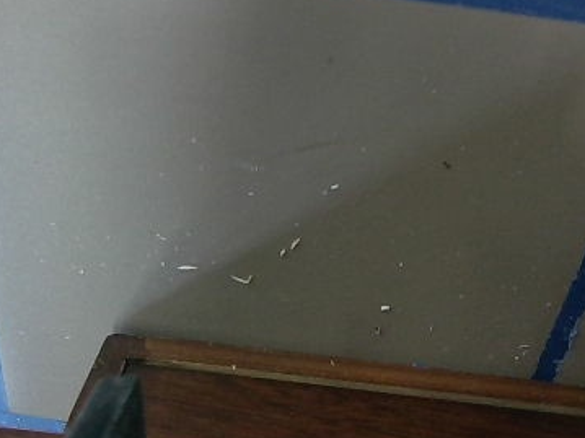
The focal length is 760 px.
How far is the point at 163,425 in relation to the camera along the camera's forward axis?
286 mm

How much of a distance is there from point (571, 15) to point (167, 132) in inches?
5.33

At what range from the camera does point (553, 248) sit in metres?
0.273

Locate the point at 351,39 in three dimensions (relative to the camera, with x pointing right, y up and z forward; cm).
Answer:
(1.8, 5.6, 23.4)

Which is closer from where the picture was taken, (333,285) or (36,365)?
(333,285)

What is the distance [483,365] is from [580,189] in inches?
3.65

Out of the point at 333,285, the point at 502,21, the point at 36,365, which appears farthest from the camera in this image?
the point at 36,365

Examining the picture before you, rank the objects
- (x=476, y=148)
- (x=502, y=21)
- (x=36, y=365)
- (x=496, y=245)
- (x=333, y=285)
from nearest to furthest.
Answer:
1. (x=502, y=21)
2. (x=476, y=148)
3. (x=496, y=245)
4. (x=333, y=285)
5. (x=36, y=365)

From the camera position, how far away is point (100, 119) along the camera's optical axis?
26.2 cm

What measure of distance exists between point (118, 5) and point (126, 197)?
0.244ft

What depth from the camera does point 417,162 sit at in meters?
0.258

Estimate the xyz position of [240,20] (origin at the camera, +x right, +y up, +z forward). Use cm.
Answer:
(-1.6, 6.1, 23.4)

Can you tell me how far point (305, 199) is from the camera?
273mm

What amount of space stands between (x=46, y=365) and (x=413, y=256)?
0.569ft

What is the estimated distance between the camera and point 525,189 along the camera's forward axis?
0.260 metres

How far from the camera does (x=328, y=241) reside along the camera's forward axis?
0.283 meters

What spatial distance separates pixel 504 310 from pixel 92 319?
6.63 inches

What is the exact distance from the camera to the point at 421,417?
0.968 ft

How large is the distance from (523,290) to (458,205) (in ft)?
0.155

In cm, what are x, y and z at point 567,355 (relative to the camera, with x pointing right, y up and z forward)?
(11.1, -5.5, 30.5)

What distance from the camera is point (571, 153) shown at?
249 mm

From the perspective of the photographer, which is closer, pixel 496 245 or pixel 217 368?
pixel 496 245

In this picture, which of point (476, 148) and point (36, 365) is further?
point (36, 365)
